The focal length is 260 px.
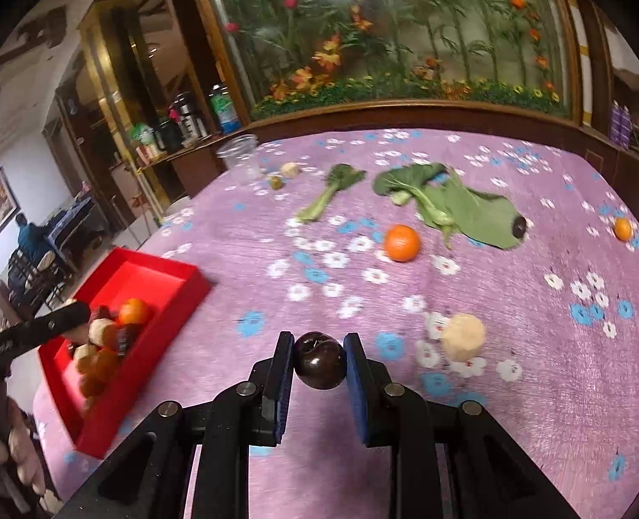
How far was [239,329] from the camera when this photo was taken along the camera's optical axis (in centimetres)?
21.4

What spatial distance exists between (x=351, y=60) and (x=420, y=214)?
3.711ft

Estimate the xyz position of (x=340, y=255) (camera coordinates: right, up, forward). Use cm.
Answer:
(2.1, 0.4, 25.4)

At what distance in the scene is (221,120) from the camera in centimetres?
129.3

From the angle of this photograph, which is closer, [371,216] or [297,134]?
[371,216]

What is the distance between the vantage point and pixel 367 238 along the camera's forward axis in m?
0.262

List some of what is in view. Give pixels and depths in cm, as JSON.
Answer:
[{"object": "dark round fruit", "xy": [320, 361], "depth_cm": 10.6}]

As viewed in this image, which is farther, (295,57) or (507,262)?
(295,57)

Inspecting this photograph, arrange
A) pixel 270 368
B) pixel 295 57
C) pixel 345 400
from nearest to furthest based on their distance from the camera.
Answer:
pixel 270 368 → pixel 345 400 → pixel 295 57

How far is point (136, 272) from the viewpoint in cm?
31.7

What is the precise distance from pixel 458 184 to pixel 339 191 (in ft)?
0.537

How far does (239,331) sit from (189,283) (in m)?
0.075

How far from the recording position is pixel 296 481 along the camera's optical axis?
111 mm

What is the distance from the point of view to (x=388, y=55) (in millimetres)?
897

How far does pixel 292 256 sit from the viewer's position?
0.270 meters

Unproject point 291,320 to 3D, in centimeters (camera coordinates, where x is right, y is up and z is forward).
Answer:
(-2.3, -5.0, 20.8)

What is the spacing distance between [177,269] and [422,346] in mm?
262

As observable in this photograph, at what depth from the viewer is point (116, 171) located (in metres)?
3.227
